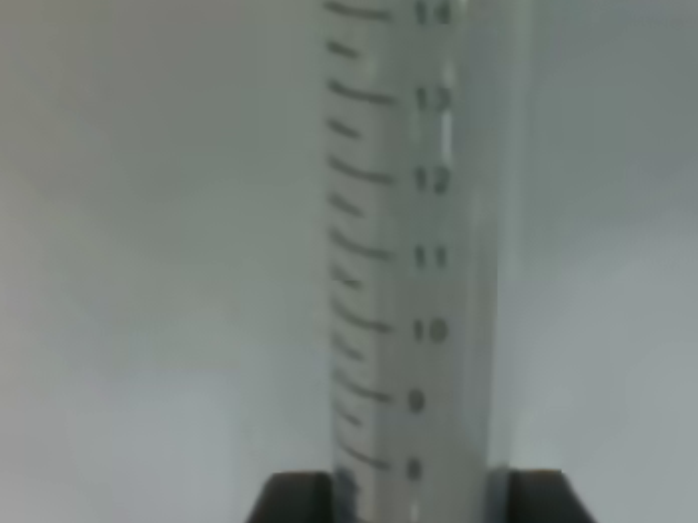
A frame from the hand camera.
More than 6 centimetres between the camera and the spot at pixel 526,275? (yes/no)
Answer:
Yes
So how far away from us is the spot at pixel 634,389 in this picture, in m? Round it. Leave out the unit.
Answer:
0.16
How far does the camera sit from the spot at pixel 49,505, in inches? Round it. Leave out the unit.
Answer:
6
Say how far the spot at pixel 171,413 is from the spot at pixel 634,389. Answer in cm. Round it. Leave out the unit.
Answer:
6
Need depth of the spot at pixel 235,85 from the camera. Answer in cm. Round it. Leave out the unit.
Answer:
14
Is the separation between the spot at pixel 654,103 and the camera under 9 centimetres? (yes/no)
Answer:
No
